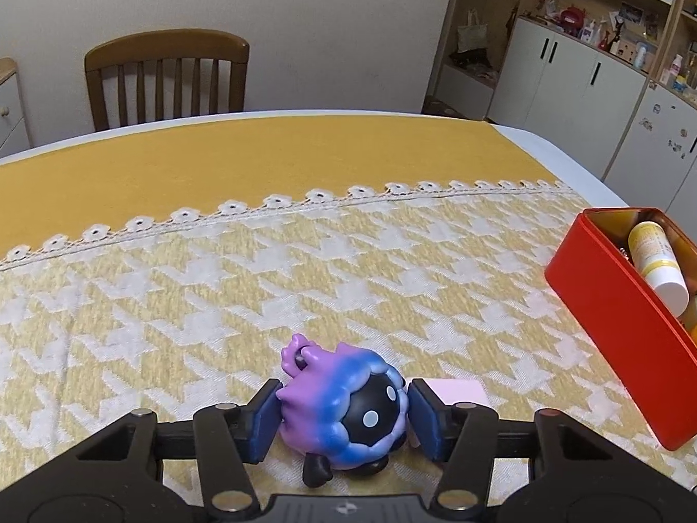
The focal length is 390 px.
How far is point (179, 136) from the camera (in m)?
0.339
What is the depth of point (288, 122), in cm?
38.5
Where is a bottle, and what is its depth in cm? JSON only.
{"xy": [650, 251], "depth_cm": 26.2}
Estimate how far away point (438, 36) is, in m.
1.038
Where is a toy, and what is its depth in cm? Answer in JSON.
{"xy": [345, 401], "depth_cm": 12.4}
